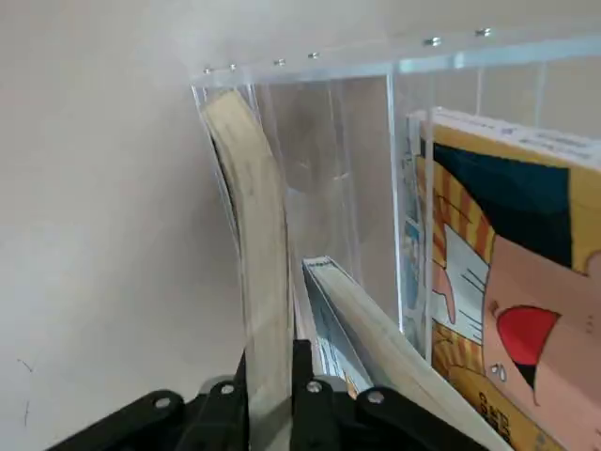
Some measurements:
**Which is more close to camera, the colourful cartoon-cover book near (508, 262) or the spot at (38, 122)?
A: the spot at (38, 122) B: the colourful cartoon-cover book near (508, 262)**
B

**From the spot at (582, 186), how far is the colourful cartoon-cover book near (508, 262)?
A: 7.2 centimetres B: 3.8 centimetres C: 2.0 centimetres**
B

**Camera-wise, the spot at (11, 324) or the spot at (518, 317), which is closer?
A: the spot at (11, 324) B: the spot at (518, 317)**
B

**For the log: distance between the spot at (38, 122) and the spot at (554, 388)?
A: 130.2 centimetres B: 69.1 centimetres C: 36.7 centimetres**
C

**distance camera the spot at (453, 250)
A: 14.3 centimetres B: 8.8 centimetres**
A

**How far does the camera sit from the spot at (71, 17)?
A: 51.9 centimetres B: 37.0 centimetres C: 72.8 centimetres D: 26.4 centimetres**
D

